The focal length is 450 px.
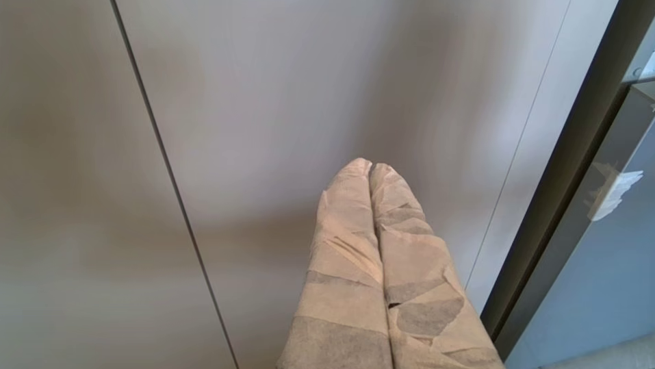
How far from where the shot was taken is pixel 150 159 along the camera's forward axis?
447 millimetres

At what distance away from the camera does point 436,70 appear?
47.3 centimetres

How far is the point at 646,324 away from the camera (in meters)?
1.023

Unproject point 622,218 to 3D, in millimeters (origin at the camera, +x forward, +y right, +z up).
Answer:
(642, 424, -49)

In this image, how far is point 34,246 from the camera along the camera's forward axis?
478 mm

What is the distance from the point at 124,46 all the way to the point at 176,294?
35.5 centimetres

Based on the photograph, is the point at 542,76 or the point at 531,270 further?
the point at 531,270

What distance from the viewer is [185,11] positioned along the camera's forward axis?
1.195 feet

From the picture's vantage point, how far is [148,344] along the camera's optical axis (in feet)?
2.178

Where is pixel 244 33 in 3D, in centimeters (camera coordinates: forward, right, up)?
(39.1, -7.3, 12.9)

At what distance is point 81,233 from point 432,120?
1.345 ft

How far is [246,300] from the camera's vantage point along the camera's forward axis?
0.658 m

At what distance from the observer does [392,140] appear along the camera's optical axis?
1.719 ft

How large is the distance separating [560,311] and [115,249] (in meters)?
0.760

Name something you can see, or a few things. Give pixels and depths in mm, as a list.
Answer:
- beige cabinet door [28,190]: 430 mm

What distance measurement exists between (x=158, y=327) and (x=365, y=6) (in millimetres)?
519

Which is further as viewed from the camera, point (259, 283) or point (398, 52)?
point (259, 283)

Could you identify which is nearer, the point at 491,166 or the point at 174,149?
the point at 174,149
